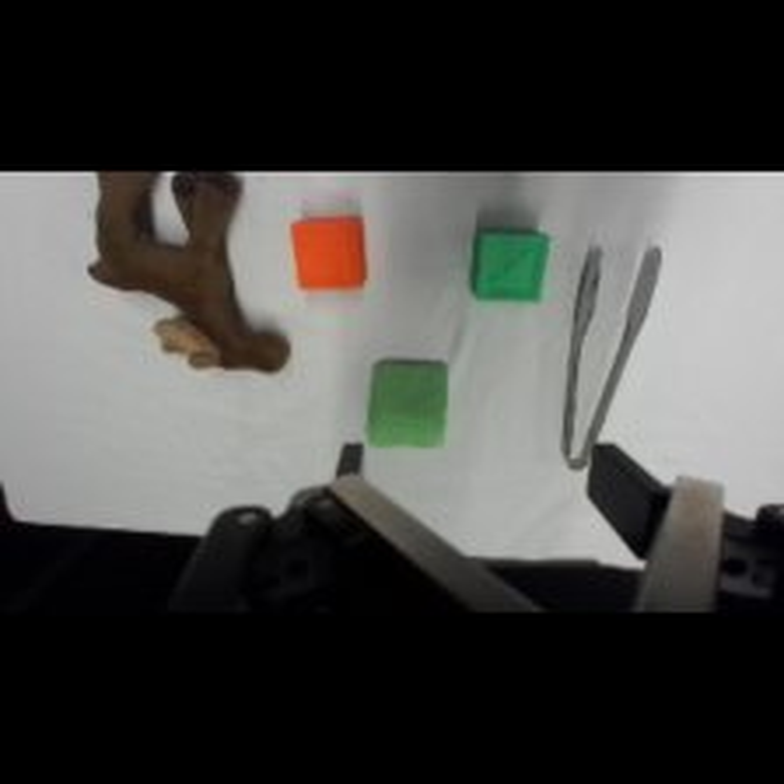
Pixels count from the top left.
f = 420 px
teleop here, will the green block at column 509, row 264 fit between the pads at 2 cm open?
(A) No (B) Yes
A
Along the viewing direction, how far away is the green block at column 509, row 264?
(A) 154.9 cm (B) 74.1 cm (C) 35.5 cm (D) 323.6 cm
C
